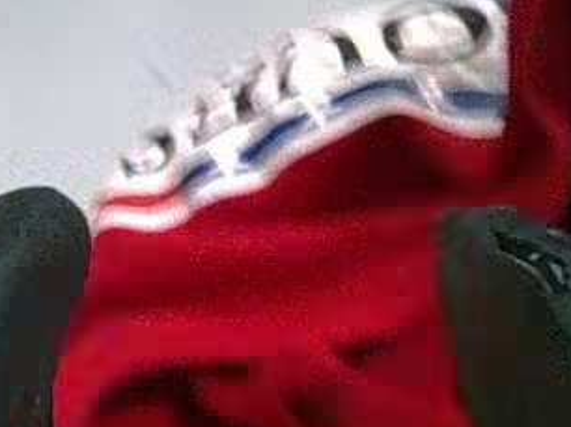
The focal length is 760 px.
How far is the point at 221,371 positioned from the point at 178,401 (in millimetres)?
11

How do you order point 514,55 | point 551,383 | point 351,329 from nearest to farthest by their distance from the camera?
point 551,383, point 514,55, point 351,329

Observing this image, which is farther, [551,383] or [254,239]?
[254,239]

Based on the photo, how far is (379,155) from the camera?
201mm

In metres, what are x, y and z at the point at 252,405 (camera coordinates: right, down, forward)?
(-0.007, 0.041, 0.163)

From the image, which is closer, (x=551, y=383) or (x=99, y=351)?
(x=551, y=383)

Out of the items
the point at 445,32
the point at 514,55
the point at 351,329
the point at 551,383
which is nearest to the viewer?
the point at 551,383

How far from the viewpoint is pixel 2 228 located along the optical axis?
8.7 cm

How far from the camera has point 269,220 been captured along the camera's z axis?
20.2 centimetres

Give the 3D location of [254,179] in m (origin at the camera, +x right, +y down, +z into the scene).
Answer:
(-0.009, -0.009, 0.212)

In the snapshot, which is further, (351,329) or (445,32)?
(445,32)

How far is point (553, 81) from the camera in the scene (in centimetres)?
13.8

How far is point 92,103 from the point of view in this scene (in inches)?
14.48

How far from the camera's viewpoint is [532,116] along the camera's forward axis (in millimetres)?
144

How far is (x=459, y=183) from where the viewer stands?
0.604ft

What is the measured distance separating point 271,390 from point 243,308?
26mm

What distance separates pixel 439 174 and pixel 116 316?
85mm

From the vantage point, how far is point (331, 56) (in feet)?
0.804

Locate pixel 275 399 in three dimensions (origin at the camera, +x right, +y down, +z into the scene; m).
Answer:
(-0.003, 0.039, 0.163)

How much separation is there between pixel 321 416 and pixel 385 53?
4.71 inches

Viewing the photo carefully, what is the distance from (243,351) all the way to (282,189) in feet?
0.171

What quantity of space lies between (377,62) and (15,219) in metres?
0.160

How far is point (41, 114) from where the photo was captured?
0.357 m
